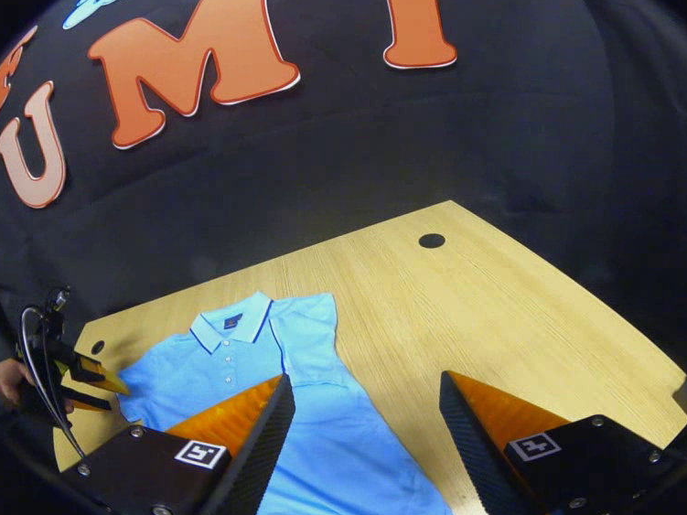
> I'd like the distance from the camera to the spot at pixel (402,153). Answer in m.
0.534 metres.
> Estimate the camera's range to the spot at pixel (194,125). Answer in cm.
39.5 centimetres.
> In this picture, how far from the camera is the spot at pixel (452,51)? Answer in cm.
38.9 centimetres.
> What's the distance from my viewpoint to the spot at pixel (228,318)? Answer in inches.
19.3 inches.
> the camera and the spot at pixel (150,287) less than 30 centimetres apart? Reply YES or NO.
NO.
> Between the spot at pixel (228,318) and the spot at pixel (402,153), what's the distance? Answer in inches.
18.9 inches.
